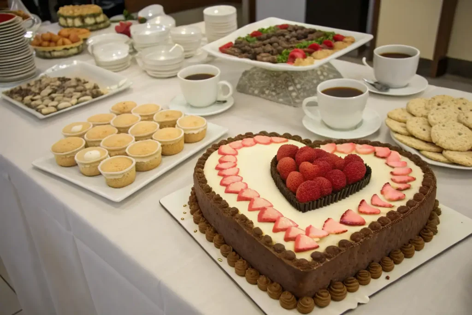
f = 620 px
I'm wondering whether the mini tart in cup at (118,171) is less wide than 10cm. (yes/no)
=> Yes
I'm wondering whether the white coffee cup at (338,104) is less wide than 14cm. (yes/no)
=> Yes
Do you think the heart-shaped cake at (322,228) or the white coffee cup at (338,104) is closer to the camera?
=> It looks like the heart-shaped cake is nearer.
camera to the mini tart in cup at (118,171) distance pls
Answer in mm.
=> Its depth is about 945mm.
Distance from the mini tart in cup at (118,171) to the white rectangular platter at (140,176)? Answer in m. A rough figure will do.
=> It's about 0.05m.
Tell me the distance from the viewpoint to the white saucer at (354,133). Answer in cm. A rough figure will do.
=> Somewhere near 106cm.
